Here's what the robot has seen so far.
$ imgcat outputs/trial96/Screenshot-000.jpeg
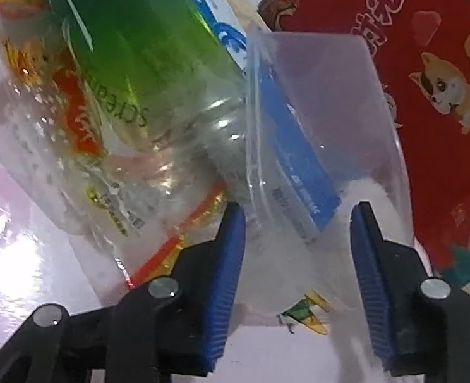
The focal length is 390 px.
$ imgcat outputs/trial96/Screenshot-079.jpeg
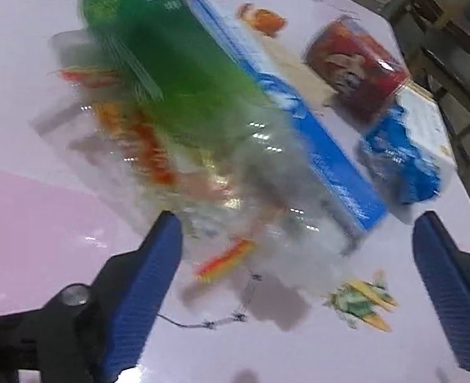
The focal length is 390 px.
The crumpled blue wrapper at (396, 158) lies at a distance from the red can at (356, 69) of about 3.6 inches.
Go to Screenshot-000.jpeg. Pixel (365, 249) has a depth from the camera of 3.9 inches.
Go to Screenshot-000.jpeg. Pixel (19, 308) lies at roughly 4.8 inches from the camera.
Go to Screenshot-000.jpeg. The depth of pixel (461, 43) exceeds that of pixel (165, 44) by 1.5 inches.
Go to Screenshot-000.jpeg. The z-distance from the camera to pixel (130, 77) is 5.0 inches.
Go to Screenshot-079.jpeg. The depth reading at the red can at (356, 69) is 13.0 inches.
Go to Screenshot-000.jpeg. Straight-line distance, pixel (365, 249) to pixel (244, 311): 4.2 inches.
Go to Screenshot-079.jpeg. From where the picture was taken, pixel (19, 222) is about 6.9 inches away.
